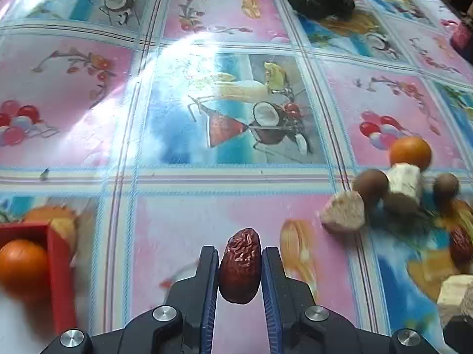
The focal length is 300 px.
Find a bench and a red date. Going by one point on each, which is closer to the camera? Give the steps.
Bench: pixel (152, 119), depth: about 21.1 cm
Red date: pixel (240, 272), depth: about 11.1 cm
Compare the depths: 11.1 < 21.1
Closer: red date
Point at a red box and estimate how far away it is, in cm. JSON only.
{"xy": [60, 272], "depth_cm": 13.2}
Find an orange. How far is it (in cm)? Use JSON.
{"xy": [21, 264], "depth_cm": 11.8}
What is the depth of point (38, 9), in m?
0.21
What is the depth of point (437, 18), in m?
0.42
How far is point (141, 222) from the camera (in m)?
0.17
